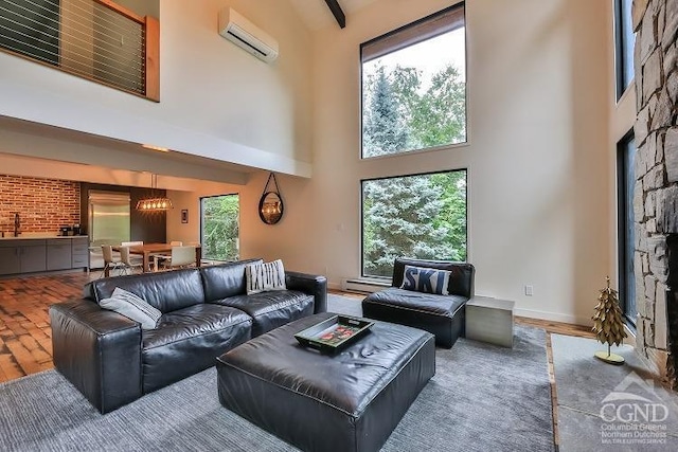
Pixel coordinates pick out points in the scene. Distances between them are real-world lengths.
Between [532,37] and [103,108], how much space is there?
5.21m

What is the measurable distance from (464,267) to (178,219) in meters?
8.32

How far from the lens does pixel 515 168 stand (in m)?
4.02

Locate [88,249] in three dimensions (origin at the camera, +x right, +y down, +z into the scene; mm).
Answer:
(-5990, 557, 7316)

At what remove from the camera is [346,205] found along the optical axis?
5.57 metres

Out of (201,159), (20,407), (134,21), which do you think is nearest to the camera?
(20,407)

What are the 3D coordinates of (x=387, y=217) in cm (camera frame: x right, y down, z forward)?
(83, -15, 524)

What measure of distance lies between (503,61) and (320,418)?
4.71m

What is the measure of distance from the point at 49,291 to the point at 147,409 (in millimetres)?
4978

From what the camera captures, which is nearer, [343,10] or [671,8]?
[671,8]

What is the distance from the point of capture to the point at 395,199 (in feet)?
16.9

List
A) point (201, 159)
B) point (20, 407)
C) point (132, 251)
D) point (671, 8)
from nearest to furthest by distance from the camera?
point (671, 8), point (20, 407), point (201, 159), point (132, 251)

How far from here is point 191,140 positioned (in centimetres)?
409

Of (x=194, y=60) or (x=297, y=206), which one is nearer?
(x=194, y=60)

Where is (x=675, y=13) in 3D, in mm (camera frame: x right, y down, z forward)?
(1727, -1093, 1571)

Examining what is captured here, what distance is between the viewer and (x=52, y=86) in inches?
117

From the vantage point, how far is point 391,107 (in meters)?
5.20

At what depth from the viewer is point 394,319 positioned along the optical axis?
127 inches

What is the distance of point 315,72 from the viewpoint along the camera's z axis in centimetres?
601

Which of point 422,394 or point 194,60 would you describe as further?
point 194,60

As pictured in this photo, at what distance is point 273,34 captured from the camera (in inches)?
211

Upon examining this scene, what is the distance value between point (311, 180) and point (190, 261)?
290 centimetres

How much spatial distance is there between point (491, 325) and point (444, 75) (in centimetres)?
367
